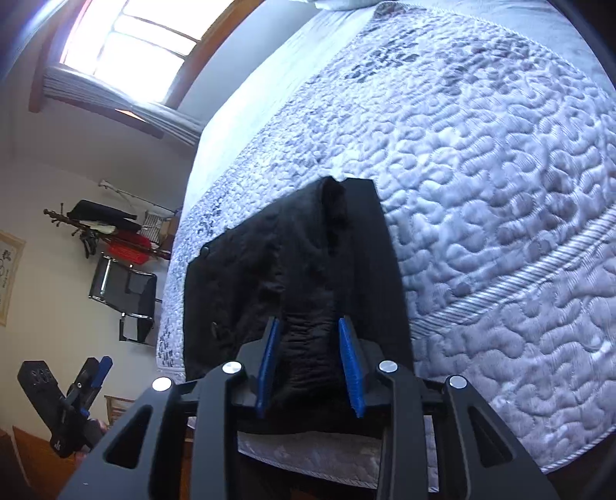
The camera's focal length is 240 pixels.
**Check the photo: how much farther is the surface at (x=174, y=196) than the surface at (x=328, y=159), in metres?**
Roughly 2.33 m

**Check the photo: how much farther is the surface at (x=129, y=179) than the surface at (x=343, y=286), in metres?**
Roughly 2.04 m

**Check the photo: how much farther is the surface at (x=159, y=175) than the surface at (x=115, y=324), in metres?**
Roughly 0.53 m

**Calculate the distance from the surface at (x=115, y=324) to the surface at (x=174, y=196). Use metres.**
Roughly 1.75 m

